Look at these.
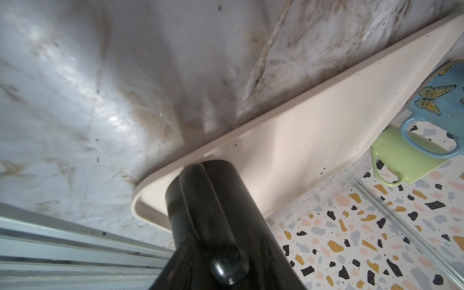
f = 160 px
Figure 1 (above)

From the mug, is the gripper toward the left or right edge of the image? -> left
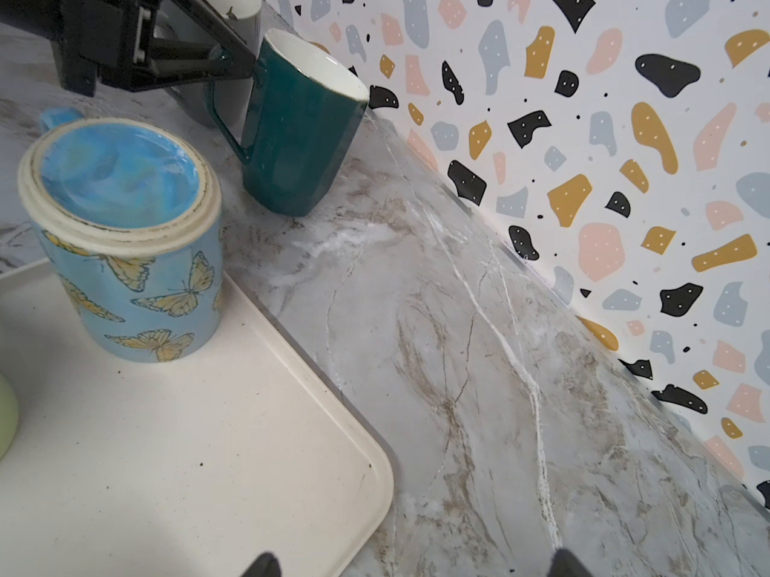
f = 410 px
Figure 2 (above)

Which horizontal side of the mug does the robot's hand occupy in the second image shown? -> right
